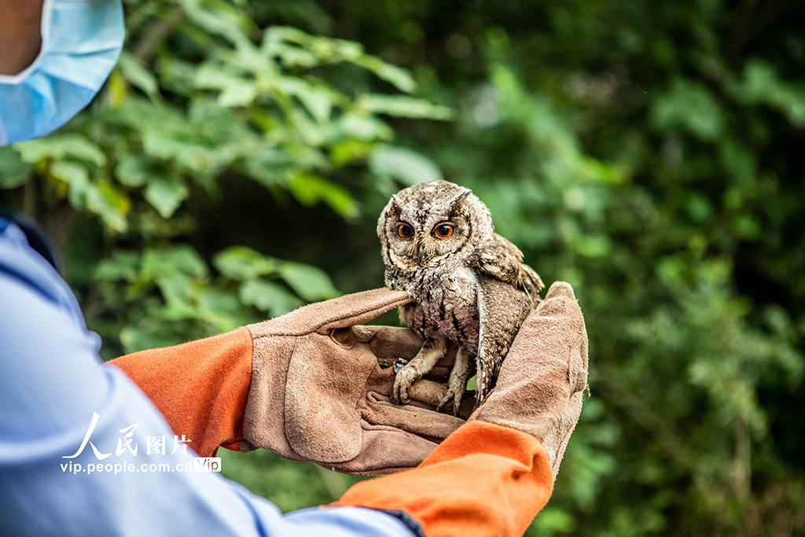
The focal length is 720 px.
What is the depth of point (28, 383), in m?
0.31
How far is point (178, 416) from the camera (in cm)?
50.5
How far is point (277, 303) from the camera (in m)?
0.80
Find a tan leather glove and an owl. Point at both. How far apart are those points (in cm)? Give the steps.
Tan leather glove: at (299, 388), depth: about 51.5 cm
Owl: at (453, 284), depth: about 56.9 cm
Difference in the image plane: about 13.5 cm
Depth difference = 56.9 - 51.5 = 5.4 cm
Total distance = sqrt(difference in the image plane^2 + depth difference^2) = sqrt(13.5^2 + 5.4^2) = 14.5 cm
